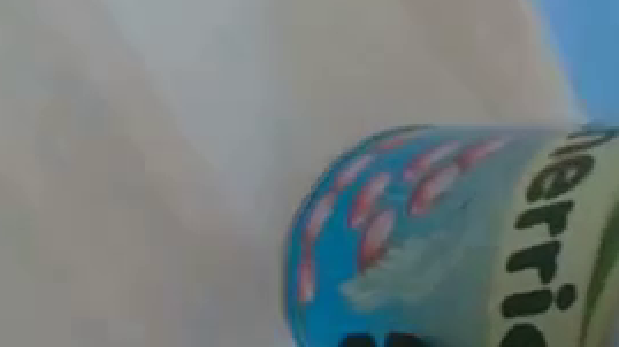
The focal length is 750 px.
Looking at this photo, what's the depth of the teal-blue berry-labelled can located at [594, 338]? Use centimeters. 8.4 centimetres.
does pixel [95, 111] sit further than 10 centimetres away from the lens Yes.
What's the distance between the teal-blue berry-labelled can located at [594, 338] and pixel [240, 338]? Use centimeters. 8.6 centimetres.
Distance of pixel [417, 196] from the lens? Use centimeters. 12.5 centimetres.
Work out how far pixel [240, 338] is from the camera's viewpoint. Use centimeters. 15.4 centimetres.
